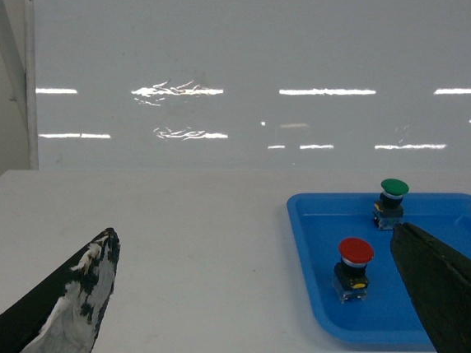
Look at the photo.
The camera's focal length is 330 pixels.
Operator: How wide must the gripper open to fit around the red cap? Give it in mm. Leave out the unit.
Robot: 38
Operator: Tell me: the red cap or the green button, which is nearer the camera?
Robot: red cap
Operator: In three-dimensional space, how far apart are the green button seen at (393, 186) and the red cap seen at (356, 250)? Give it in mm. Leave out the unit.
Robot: 164
